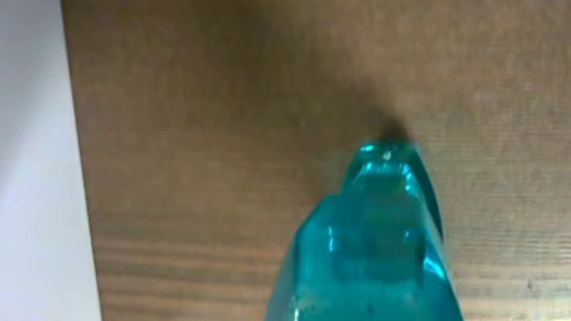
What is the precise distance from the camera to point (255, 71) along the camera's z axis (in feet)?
0.66

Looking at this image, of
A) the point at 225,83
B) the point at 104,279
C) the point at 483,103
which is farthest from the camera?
the point at 104,279

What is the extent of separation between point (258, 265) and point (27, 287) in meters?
0.09

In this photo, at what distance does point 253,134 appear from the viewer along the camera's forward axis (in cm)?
20.7

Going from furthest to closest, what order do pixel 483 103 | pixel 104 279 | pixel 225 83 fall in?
pixel 104 279 → pixel 225 83 → pixel 483 103

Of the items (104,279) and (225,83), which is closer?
(225,83)

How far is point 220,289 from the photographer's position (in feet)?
0.72

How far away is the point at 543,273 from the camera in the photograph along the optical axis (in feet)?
0.62

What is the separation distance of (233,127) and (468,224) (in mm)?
107

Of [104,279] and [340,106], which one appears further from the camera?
[104,279]

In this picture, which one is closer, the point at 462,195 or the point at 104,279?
the point at 462,195

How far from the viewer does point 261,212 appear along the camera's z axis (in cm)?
21.1

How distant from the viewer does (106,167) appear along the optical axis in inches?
8.80

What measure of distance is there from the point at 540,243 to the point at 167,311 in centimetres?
17.1

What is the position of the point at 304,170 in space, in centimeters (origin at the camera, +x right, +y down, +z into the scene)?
(0.9, 0.4, 20.4)

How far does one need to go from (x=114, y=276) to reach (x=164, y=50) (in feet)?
0.35

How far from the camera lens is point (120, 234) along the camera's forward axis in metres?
0.23

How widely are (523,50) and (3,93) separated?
0.628 feet

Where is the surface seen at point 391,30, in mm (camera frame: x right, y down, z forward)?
(42, -51, 188)

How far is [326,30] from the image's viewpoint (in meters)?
0.19

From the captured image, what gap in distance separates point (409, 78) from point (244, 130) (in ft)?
0.23

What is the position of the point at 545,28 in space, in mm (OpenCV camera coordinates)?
(99, -50, 176)

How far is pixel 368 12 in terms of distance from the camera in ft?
0.62
